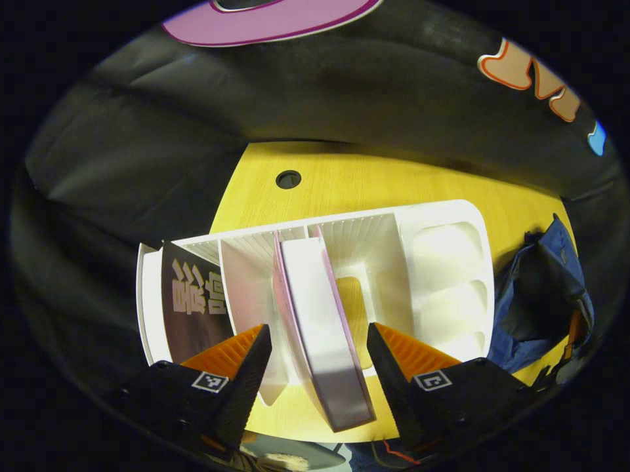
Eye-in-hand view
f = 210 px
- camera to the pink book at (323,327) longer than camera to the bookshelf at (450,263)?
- No.
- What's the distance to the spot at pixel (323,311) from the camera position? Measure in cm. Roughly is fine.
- Roughly 12 centimeters.
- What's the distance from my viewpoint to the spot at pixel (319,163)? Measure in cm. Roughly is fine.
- Roughly 43 centimeters.
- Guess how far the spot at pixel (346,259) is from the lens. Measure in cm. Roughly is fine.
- Roughly 30 centimeters.
